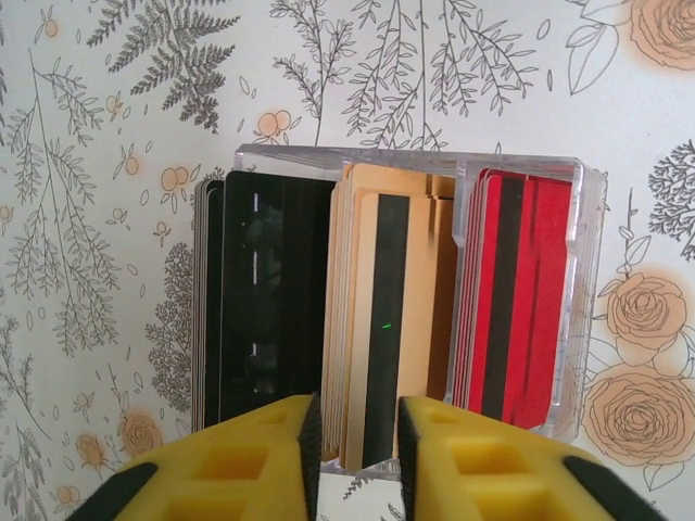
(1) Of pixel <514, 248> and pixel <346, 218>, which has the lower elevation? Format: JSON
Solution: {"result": "pixel <514, 248>"}
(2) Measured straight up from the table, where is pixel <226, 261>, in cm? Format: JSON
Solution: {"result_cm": 7.7}
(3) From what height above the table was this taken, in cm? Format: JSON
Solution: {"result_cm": 17.9}
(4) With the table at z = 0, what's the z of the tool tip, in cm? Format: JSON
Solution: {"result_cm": 9.2}
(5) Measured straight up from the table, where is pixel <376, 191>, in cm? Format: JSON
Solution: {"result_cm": 5.8}
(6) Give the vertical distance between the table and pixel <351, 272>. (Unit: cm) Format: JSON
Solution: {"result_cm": 6.3}
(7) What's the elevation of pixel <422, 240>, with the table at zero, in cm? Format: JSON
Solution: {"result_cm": 4.6}
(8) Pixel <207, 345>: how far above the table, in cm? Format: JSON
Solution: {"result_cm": 8.0}
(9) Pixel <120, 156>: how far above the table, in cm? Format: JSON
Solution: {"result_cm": 0.0}
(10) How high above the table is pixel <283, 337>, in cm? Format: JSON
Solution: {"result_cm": 6.3}
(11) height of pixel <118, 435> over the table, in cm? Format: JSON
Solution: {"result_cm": 0.0}
